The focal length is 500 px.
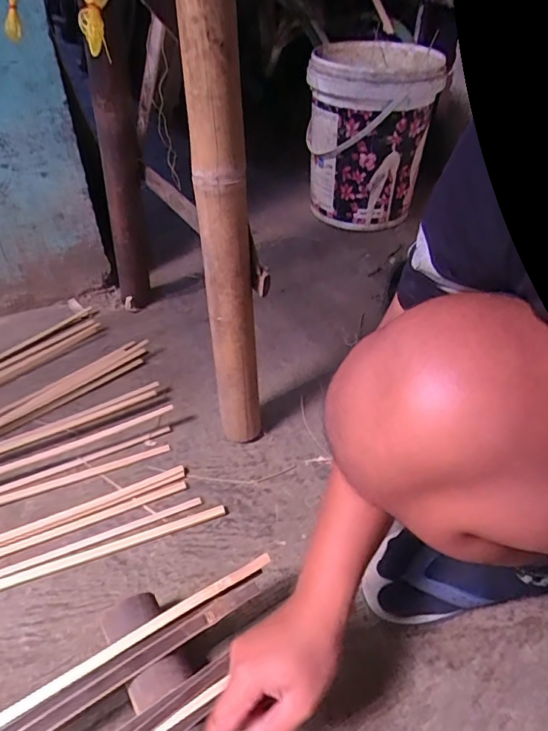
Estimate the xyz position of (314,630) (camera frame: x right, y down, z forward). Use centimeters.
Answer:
(3.3, 21.8, 40.7)

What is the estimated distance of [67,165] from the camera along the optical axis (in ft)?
2.97

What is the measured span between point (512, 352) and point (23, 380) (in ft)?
2.71

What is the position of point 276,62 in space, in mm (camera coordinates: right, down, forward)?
(9, -1083, 1771)

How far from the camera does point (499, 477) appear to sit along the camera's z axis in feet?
0.82

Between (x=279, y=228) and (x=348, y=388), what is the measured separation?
108.2 cm

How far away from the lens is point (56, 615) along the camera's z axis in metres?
0.59

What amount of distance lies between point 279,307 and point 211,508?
478 mm

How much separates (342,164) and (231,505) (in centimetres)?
86.5

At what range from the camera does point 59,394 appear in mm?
832

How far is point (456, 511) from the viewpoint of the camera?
10.94 inches

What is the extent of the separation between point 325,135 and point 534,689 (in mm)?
1112

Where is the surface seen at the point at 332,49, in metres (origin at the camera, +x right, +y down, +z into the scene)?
(0.144, -0.779, 1.222)

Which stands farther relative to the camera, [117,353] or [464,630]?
[117,353]

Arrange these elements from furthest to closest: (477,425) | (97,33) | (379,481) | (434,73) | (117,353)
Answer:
(434,73) > (117,353) > (97,33) > (379,481) > (477,425)

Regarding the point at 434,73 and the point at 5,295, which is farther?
the point at 434,73

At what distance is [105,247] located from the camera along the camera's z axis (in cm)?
103.2

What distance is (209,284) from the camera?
60.9 cm

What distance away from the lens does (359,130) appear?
1120mm

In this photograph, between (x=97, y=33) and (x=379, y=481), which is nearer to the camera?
(x=379, y=481)

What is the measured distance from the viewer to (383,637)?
0.57 m

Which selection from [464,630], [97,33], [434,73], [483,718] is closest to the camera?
[97,33]

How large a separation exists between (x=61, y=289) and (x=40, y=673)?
0.72m
